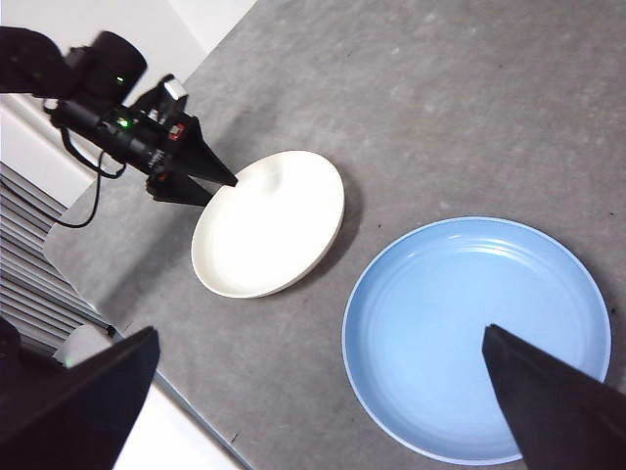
> Can you estimate how far point x=274, y=284 is from point x=174, y=132, in m?
~0.189 m
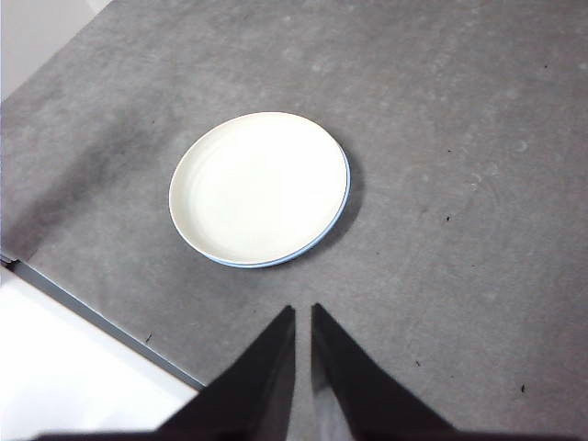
> Can you estimate how far point x=538, y=232 is from point x=62, y=235, in m?
~0.546 m
